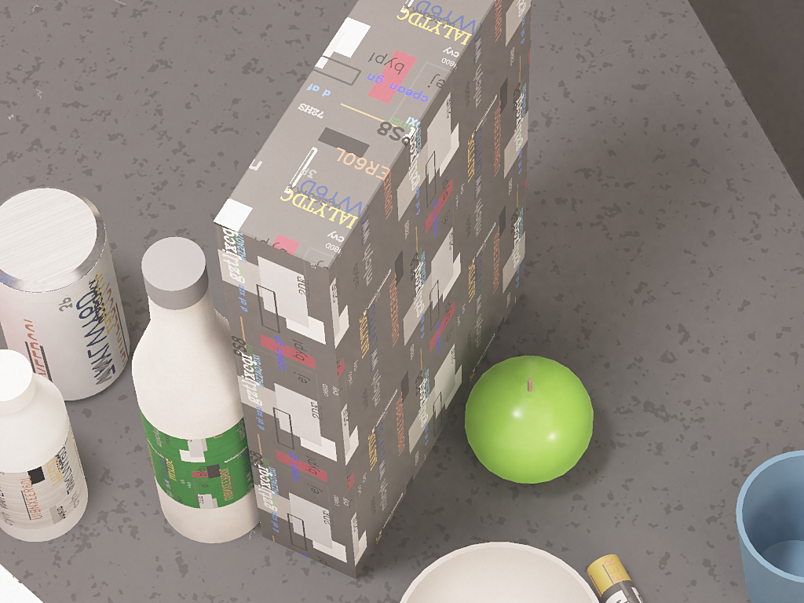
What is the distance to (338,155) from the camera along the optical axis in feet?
3.90

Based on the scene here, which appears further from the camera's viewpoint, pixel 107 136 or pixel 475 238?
pixel 107 136

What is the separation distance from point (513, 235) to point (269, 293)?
0.876 ft

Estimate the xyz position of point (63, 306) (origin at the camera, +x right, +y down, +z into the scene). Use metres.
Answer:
(-0.176, 0.003, 1.394)

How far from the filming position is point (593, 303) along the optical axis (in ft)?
4.93

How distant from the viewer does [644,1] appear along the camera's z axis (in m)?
1.62

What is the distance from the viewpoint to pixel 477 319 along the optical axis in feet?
4.72

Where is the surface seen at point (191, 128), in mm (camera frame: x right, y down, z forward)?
(-124, -102, 1575)

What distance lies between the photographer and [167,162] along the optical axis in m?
1.56

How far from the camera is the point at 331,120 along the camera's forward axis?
1.20 m

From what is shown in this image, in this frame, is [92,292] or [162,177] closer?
[92,292]

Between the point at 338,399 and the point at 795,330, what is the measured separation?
13.62 inches

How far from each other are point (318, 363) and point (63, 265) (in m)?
0.21

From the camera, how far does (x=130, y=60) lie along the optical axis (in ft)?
5.26

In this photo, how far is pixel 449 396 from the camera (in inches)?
57.01

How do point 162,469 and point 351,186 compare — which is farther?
point 162,469

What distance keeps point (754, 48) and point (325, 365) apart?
695 millimetres

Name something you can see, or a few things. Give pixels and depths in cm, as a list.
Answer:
- bottle (192, 400): 130.7 cm
- can (61, 290): 138.1 cm
